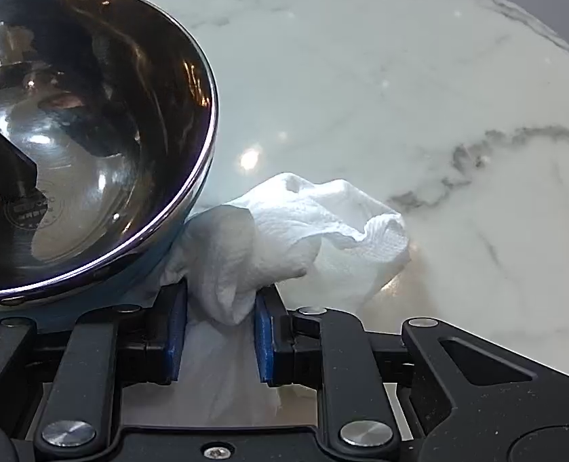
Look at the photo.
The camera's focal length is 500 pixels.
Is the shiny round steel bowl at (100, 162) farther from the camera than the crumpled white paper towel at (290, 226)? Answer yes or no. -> yes
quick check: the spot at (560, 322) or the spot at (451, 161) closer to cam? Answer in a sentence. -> The spot at (560, 322) sits closer.
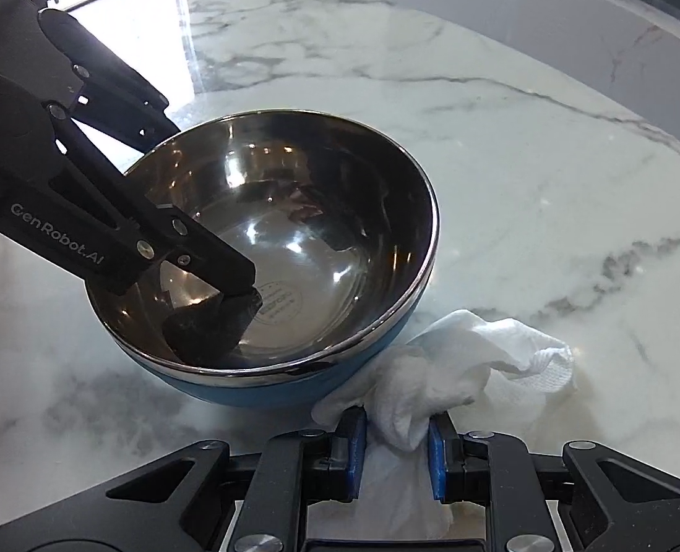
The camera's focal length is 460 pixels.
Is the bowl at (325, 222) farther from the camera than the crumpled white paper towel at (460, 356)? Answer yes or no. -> yes
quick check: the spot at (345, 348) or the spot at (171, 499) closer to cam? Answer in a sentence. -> The spot at (171, 499) sits closer.
